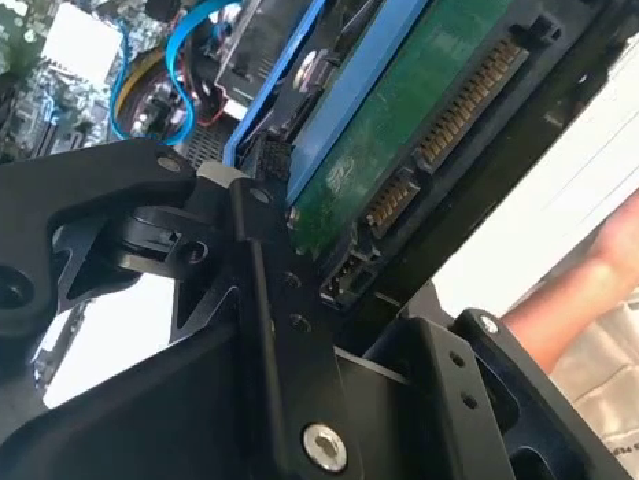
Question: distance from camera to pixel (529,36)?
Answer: 8.8 centimeters

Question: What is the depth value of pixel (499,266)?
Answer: 52.1 centimeters

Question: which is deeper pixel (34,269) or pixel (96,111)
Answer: Pixel (96,111)

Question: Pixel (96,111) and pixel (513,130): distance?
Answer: 36.2 centimeters

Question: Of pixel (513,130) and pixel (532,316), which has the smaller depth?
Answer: Pixel (513,130)

